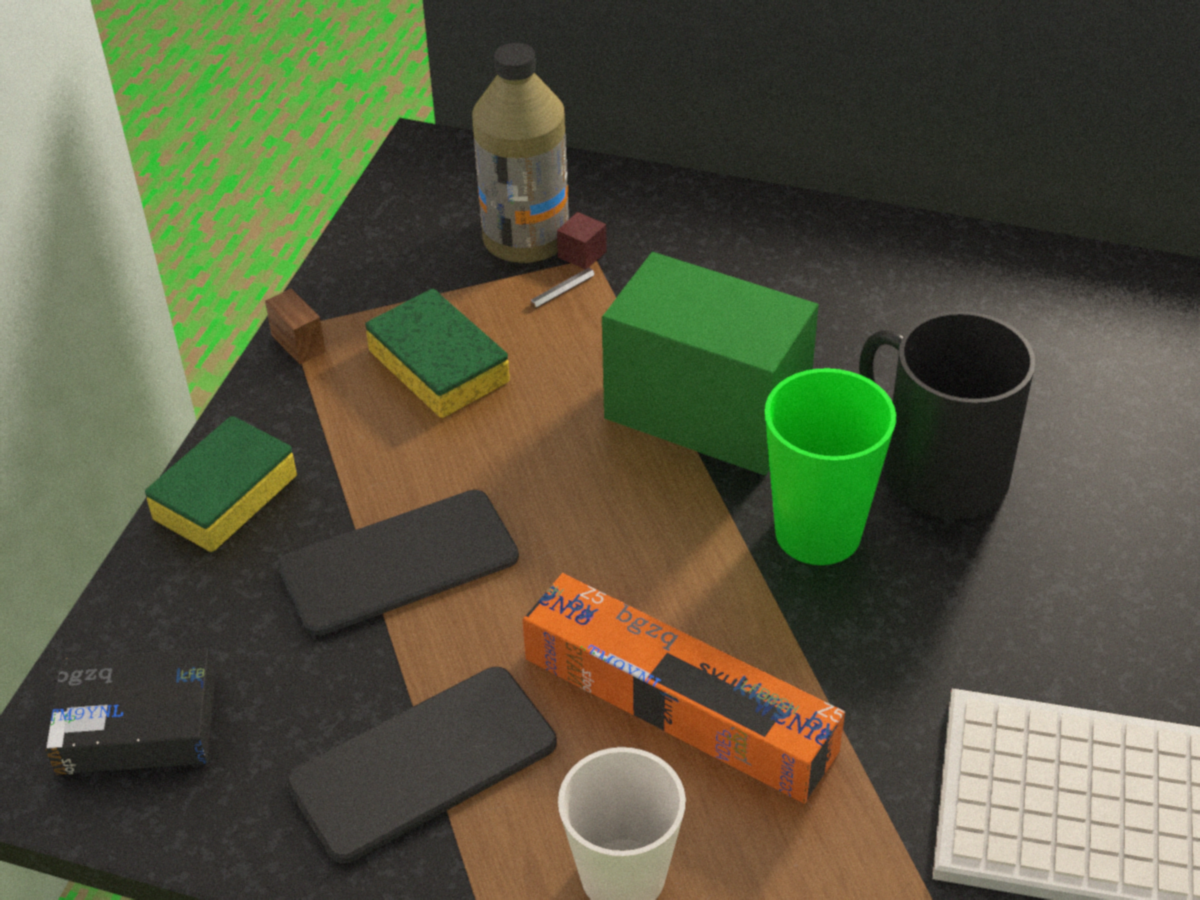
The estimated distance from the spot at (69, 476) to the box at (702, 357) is 0.79m.
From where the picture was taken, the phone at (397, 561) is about 1.20m away.
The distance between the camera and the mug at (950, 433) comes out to 1.17m.
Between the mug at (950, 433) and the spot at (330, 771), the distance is 0.45m.
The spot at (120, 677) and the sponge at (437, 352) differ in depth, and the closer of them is the spot at (120, 677).
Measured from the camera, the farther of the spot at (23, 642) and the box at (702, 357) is the spot at (23, 642).
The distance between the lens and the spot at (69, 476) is 1.74m.
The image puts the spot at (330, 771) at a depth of 1.08m.
